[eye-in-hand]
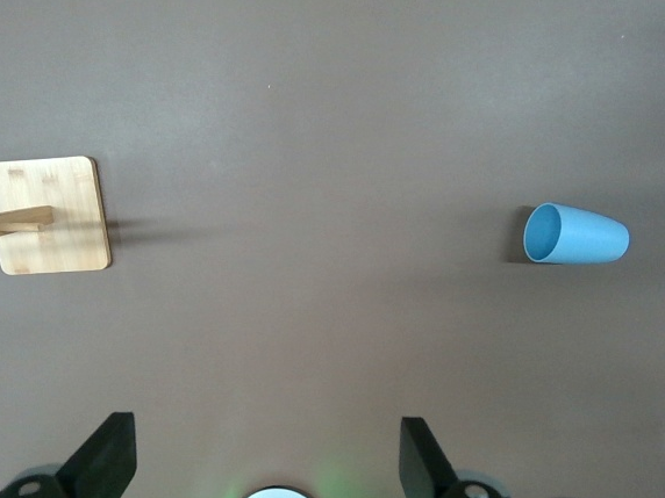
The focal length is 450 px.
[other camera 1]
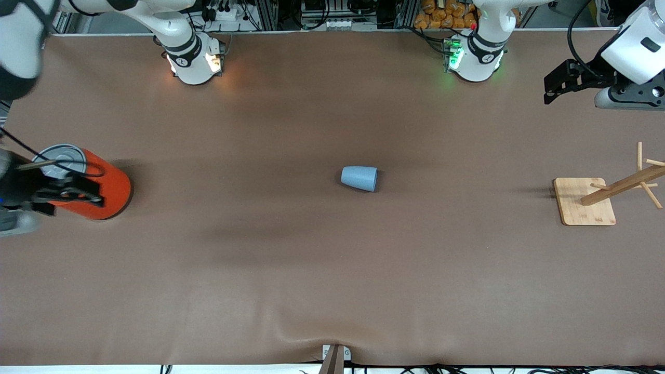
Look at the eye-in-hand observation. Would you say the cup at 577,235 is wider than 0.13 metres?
no
